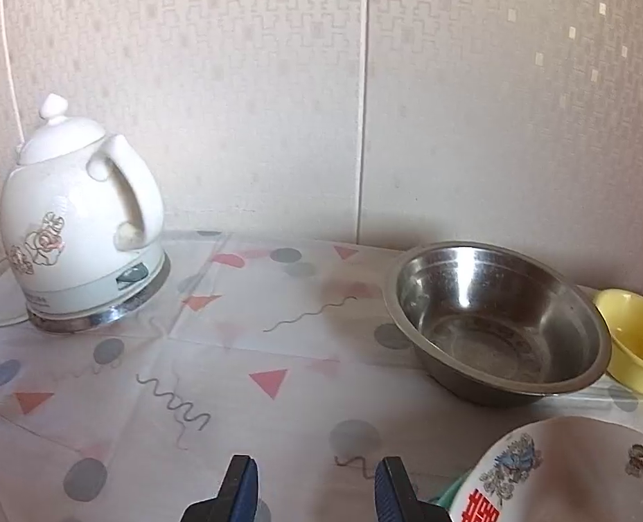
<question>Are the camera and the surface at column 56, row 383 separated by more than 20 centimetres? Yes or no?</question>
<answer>Yes</answer>
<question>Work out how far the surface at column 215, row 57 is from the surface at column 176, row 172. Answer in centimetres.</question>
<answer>13.3 centimetres</answer>
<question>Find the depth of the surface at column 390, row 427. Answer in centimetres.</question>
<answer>25.2 centimetres</answer>
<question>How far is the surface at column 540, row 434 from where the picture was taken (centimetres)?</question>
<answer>19.0 centimetres</answer>
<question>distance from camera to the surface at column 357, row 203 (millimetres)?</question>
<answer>445 millimetres</answer>
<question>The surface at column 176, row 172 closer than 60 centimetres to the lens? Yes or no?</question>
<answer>Yes</answer>
